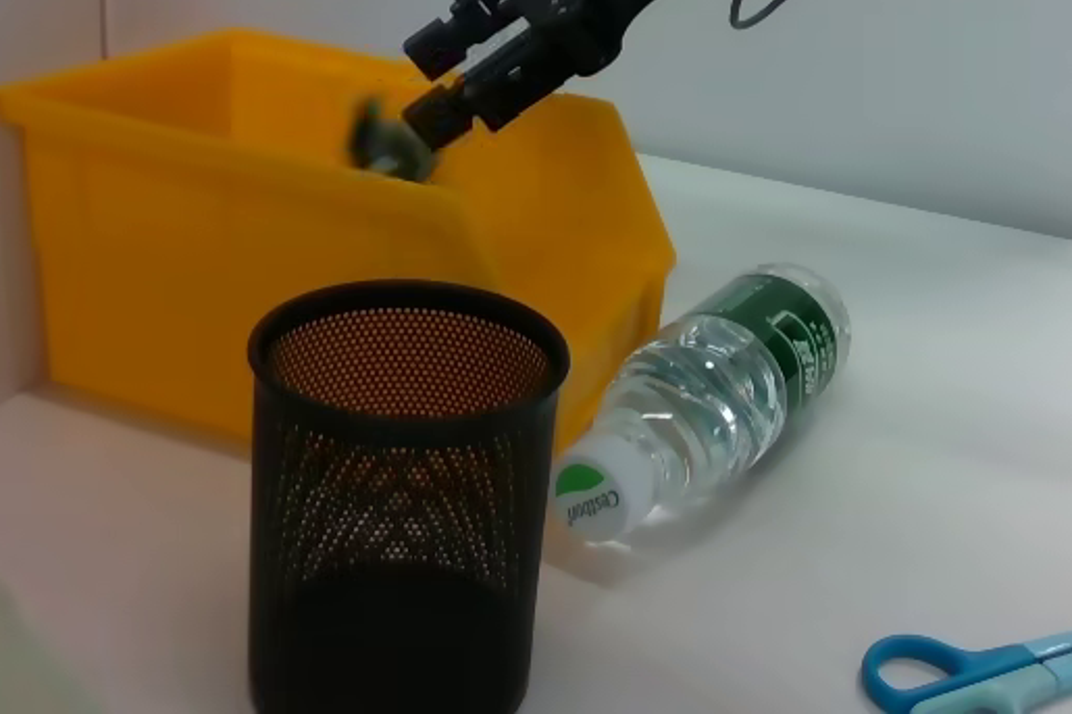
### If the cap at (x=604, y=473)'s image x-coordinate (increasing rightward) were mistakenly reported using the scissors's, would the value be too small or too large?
Too large

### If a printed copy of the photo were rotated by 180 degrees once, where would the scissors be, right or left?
Left

